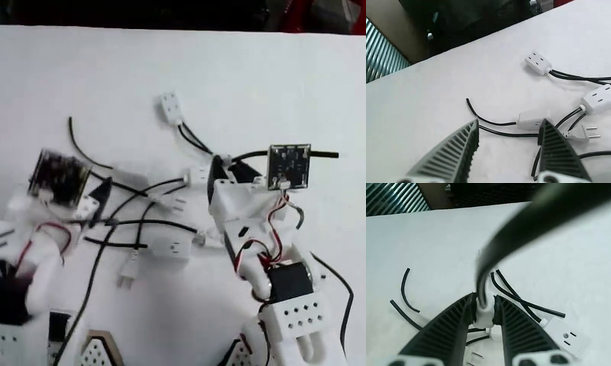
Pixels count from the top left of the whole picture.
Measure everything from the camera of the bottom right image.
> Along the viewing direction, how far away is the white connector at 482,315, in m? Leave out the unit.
0.125
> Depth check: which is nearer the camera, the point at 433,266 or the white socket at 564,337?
white socket at 564,337
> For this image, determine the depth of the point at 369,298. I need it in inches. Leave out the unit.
13.7
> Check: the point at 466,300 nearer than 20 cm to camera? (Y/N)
Y
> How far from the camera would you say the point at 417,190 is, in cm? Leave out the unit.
108.6
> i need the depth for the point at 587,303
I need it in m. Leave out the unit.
0.240
